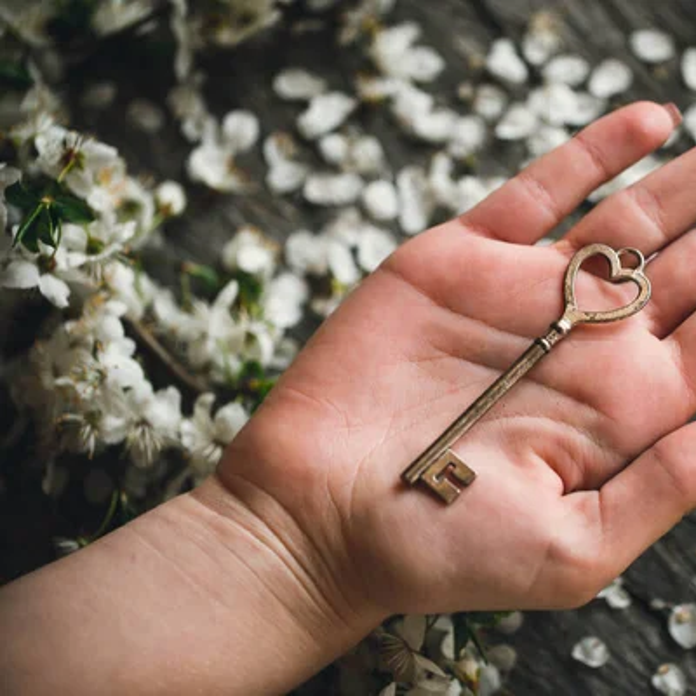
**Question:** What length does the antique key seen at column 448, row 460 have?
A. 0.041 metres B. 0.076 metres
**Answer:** B. 0.076 metres

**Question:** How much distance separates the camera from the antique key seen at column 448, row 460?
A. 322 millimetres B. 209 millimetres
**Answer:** A. 322 millimetres

